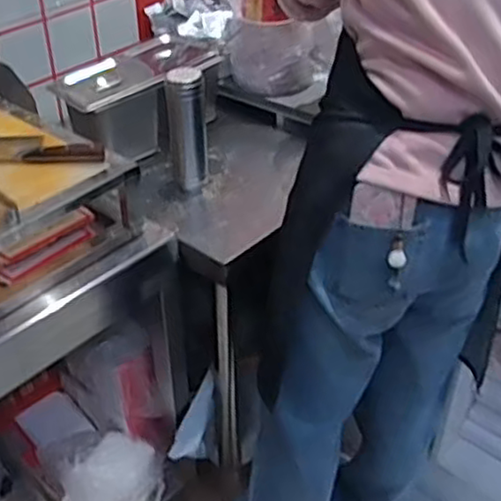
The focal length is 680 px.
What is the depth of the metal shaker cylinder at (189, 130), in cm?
114.7
